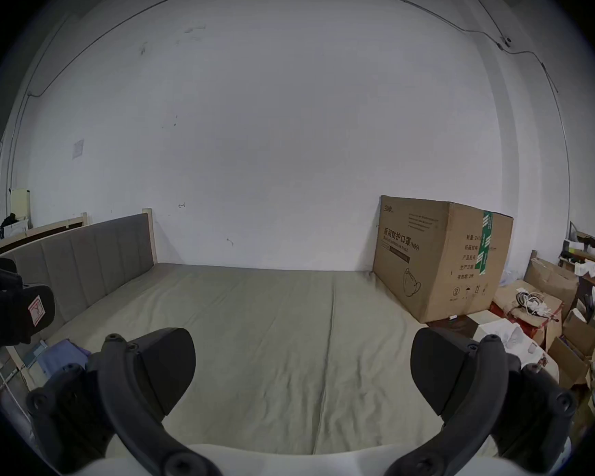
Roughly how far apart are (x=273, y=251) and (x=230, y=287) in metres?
0.367

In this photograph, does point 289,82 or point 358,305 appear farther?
point 289,82

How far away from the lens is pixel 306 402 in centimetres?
35.4

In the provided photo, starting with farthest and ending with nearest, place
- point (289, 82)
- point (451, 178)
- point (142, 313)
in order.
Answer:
point (451, 178) > point (289, 82) > point (142, 313)

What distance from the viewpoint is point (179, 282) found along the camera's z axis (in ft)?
2.972

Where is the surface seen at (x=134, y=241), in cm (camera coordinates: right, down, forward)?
(-98.4, 2.0, 90.3)

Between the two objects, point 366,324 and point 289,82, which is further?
point 289,82

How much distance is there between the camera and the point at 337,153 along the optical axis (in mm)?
1062

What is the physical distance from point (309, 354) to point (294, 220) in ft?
2.567

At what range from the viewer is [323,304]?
807 millimetres

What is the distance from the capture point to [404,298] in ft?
2.632

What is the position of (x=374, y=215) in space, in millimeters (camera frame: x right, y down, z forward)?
(484, -140, 1159)

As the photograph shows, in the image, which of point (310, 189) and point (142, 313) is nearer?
point (142, 313)

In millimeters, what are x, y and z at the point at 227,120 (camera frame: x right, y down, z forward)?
(-424, -712, 991)

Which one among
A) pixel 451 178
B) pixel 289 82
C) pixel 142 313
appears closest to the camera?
pixel 142 313

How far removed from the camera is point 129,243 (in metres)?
0.859

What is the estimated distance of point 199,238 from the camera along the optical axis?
1.153 m

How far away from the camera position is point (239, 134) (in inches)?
40.04

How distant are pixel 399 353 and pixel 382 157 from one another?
3.461ft

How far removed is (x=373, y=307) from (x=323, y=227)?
0.560 metres

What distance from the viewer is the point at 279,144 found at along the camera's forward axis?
1.043 meters

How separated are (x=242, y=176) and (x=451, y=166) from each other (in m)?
1.433

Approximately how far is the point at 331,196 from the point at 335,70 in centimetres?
84.4
